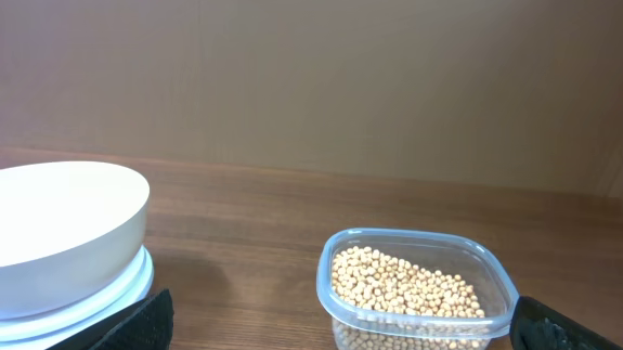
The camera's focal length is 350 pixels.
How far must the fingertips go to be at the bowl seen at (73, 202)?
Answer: 37.3 centimetres.
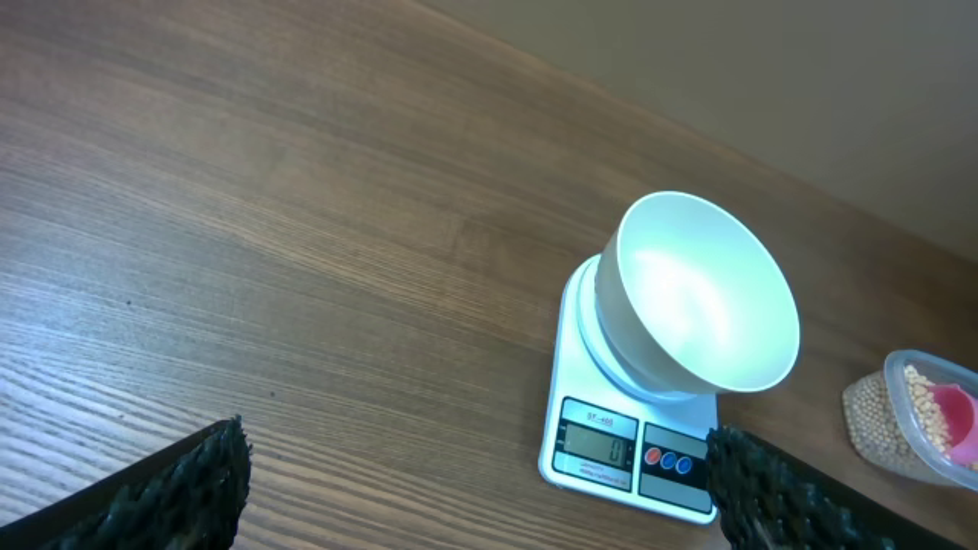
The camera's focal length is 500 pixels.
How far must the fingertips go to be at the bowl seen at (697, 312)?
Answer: 38.7 centimetres.
